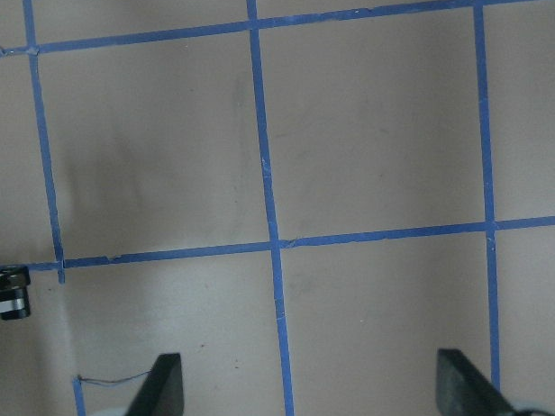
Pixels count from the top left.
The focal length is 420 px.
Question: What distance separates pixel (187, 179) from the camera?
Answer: 18.3 inches

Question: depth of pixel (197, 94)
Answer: 18.0 inches

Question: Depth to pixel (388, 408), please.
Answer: 19.1 inches

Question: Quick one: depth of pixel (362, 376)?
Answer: 19.0 inches

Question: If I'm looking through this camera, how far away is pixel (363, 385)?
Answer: 19.0 inches

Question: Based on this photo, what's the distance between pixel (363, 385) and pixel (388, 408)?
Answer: 1.6 inches

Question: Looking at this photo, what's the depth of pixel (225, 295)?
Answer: 18.8 inches

